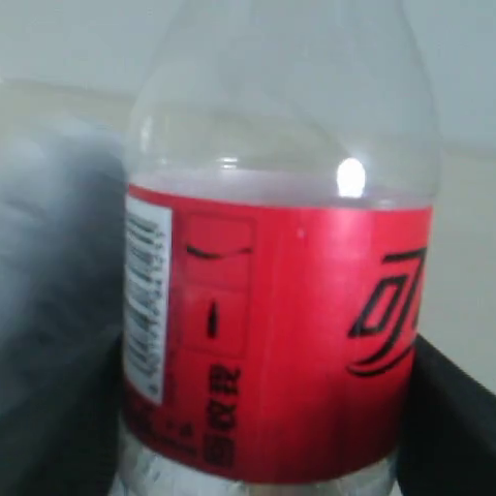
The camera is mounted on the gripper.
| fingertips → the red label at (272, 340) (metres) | 0.04 |
